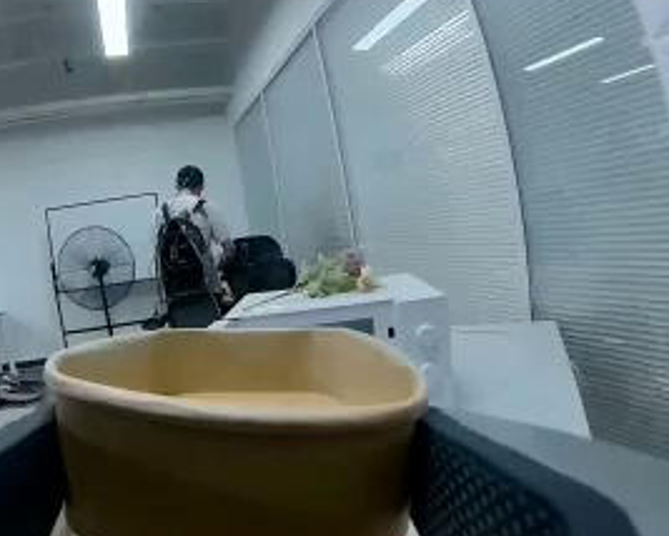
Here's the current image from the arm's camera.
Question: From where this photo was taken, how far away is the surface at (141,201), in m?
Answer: About 3.960 m.

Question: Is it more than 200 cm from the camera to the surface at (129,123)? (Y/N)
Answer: Y

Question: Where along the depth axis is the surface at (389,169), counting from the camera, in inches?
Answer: The camera is 78.8 in from the surface at (389,169).

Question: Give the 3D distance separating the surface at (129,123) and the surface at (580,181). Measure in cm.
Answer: Around 455.4 cm.

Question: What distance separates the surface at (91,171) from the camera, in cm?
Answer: Its depth is about 377.4 cm.

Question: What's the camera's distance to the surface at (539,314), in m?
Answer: Maybe 1.407 m.

